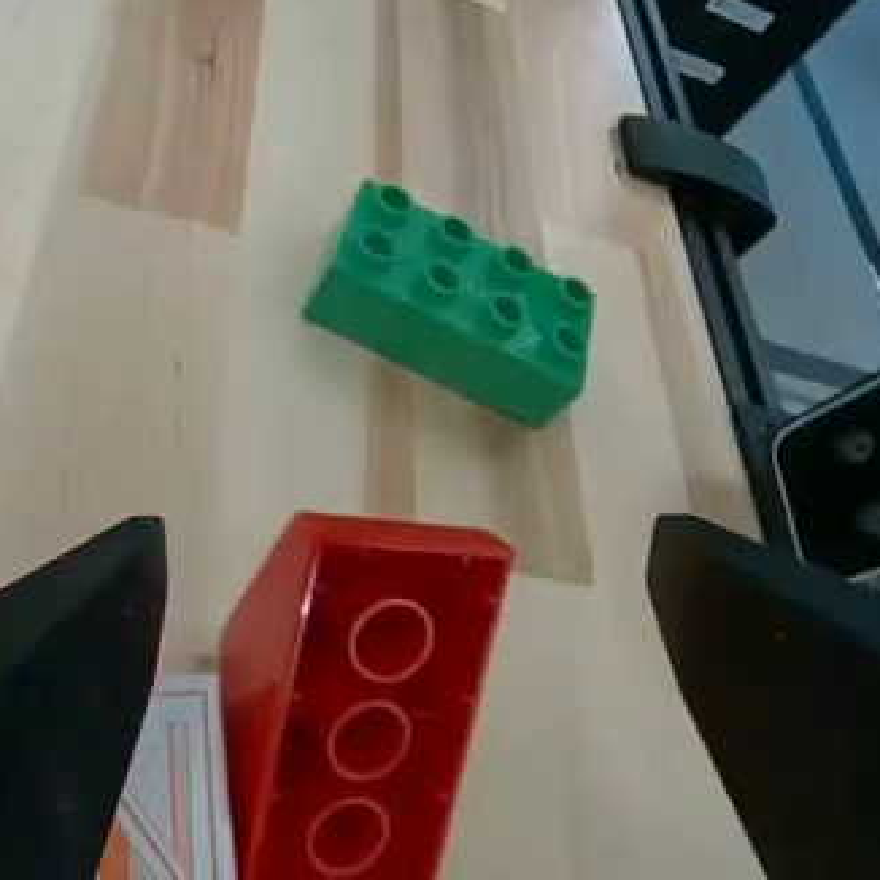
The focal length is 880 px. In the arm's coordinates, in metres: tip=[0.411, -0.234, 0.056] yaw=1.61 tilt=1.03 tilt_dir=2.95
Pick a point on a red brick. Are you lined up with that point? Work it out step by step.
Red brick: at (363, 695)
Going straight down, the gripper lands at: (371, 606)
Gap right in the picture ≈ 0.003 m
Gap up in the picture ≈ -0.008 m
Picture right, in the arm's axes = (cos(yaw), sin(yaw)) = (cos(1.61), sin(1.61)) = (-0.039, 0.999)
Picture up, in the arm's axes = (-sin(yaw), cos(yaw)) = (-0.999, -0.039)
Move = gap right × picture right + gap up × picture up = 0.003 × (-0.039, 0.999) + (-0.008) × (-0.999, -0.039) = (0.008, 0.003) m
Target = tip + move = (0.411, -0.234) + (0.008, 0.003) = (0.419, -0.231) m
Distance to move = √(0.008² + 0.003²) = 0.009 m
Lined up (within 0.02 m)? 0.009 < 0.02, so yes
